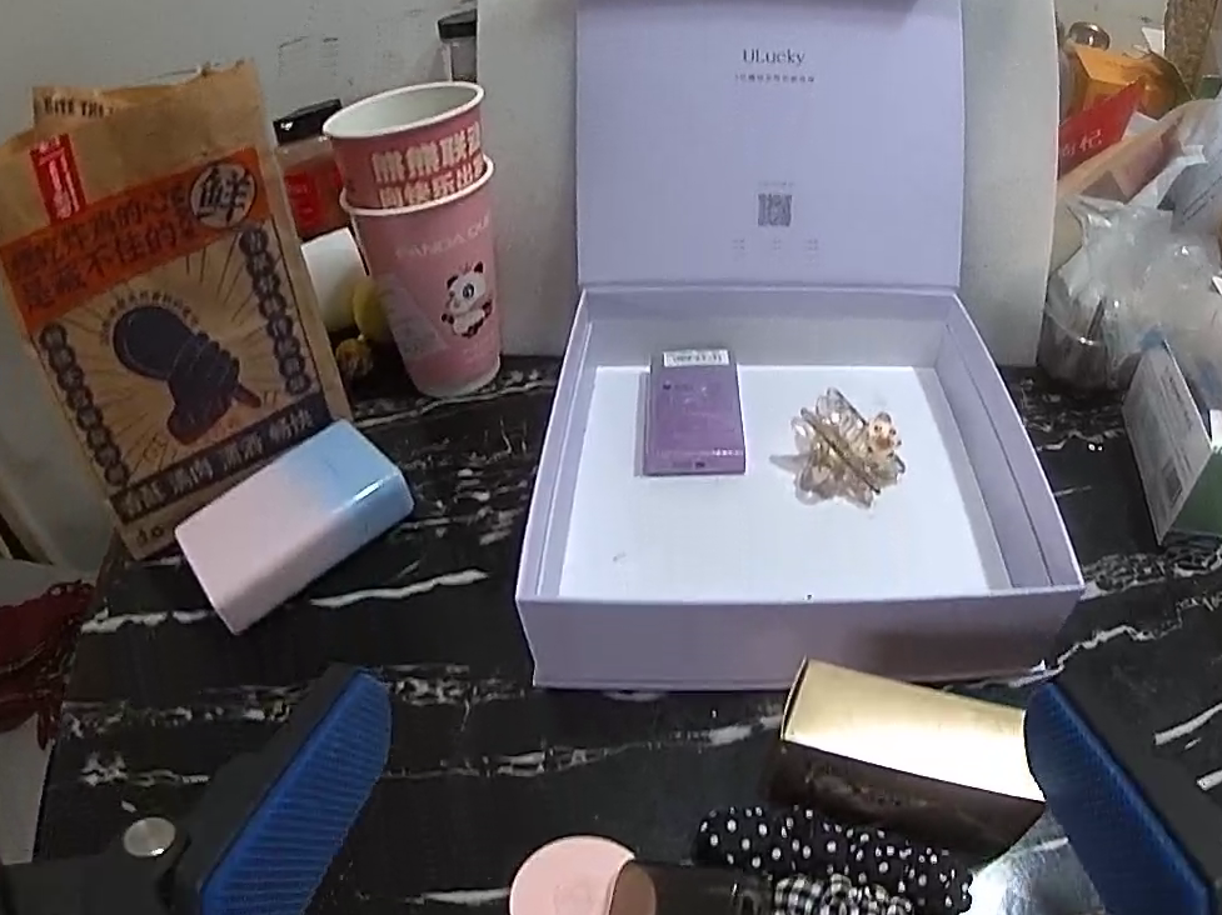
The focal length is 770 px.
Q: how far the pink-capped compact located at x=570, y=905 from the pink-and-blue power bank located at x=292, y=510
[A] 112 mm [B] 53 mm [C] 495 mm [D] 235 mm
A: D
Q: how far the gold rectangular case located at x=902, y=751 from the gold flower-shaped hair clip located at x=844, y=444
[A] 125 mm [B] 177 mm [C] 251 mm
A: B
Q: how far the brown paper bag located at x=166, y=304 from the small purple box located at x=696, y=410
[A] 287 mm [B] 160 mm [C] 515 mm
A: A
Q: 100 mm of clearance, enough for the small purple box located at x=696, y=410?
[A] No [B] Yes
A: B
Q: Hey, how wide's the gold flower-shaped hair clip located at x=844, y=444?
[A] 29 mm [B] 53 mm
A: B
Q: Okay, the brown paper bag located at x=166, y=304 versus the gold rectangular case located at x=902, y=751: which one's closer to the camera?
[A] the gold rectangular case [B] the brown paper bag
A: A
